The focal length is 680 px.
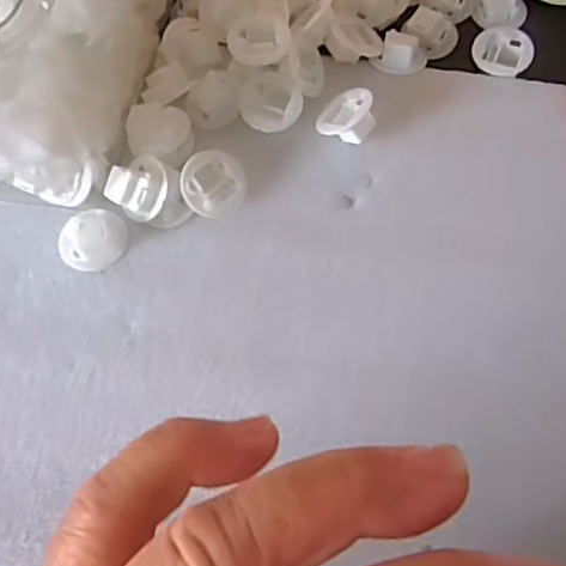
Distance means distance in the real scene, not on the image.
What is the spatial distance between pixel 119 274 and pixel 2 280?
0.056 meters

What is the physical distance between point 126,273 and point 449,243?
16.1 centimetres

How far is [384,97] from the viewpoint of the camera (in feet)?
1.218

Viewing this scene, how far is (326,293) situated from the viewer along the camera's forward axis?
32.8 centimetres

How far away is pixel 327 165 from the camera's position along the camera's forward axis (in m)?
0.359

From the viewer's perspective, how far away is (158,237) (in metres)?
0.348

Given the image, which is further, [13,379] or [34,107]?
[13,379]

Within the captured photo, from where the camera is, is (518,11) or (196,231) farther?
(518,11)

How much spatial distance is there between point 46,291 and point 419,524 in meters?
0.263

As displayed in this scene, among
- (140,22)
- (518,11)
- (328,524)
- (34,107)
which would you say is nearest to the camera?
(328,524)

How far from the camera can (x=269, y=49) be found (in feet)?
1.158

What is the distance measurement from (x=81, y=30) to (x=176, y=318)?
14.4 cm

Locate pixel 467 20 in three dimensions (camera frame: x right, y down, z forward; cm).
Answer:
(11.3, -16.0, 40.1)

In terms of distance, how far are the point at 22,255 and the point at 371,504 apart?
0.276 m

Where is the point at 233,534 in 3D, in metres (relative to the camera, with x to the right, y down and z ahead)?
(-0.008, 0.040, 0.113)

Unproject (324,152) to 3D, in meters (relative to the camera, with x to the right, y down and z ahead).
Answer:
(0.023, -0.070, 0.361)

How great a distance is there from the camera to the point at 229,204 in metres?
0.347

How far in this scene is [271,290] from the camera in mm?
332

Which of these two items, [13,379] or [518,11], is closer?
[13,379]

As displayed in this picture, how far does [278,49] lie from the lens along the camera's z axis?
0.352 metres

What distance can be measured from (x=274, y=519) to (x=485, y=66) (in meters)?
0.331

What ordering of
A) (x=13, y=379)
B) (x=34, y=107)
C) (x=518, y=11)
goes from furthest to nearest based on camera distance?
(x=518, y=11) → (x=13, y=379) → (x=34, y=107)

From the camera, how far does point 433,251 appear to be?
33.3 centimetres
